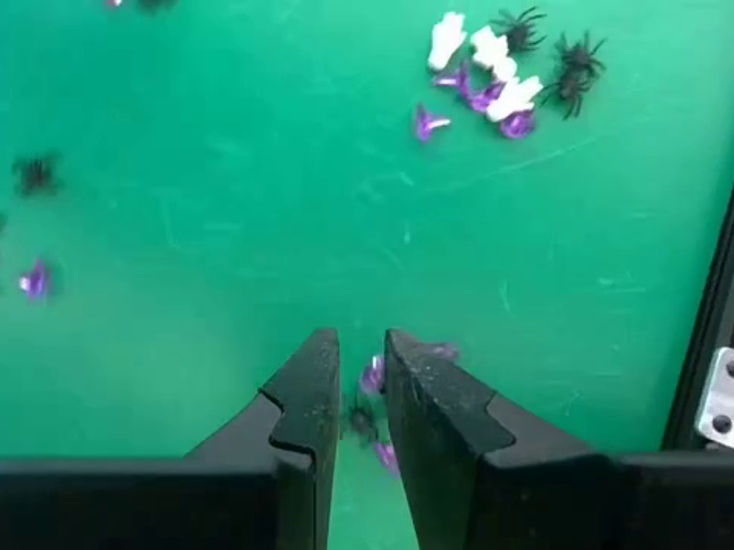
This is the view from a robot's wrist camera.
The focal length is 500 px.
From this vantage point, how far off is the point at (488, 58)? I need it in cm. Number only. 32
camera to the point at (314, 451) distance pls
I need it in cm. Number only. 6
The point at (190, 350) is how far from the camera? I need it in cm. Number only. 28
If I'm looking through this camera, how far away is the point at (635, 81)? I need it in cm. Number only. 33
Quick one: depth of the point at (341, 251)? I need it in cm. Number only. 30
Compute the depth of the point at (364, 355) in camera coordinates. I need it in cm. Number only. 29
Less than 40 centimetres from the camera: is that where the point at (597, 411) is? yes
